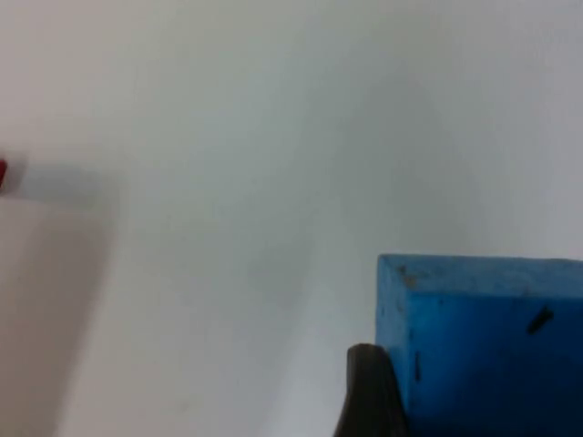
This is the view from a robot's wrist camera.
Please tell me the depth of pixel [384, 340] as seen from the camera.
About 12.1 cm

Please tell me the depth of the large blue block @ [483, 346] as seen from the camera.
About 9.2 cm

Please tell me the depth of pixel [581, 392] as seen from the camera.
About 8.8 cm

Please tell me the depth of pixel [517, 109] as seen from the camera.
About 41.2 cm

Please tell me the depth of pixel [58, 423] as seen from the camera.
About 38.7 cm

Please tell me the depth of pixel [399, 16] as seen from the camera.
About 43.6 cm

How far apart are pixel [581, 392] and pixel [58, 423] in real space, point to point?
About 37.8 cm

